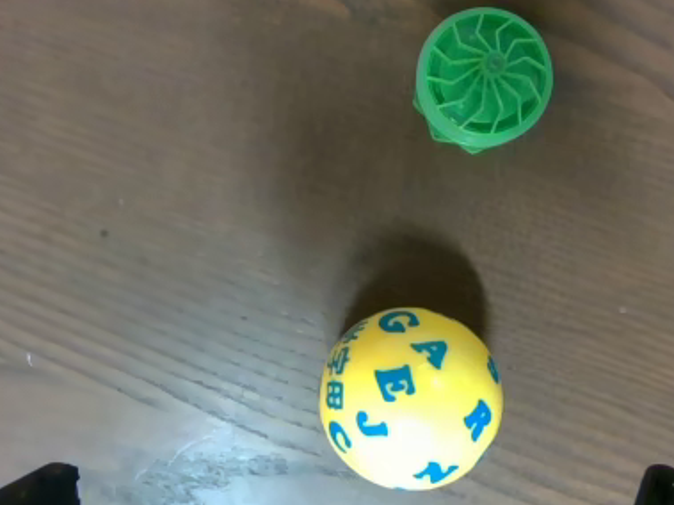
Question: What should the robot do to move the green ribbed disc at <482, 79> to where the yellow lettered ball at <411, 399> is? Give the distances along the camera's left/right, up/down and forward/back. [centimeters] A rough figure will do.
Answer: left: 3 cm, down: 11 cm, back: 3 cm

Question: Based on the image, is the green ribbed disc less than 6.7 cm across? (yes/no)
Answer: yes

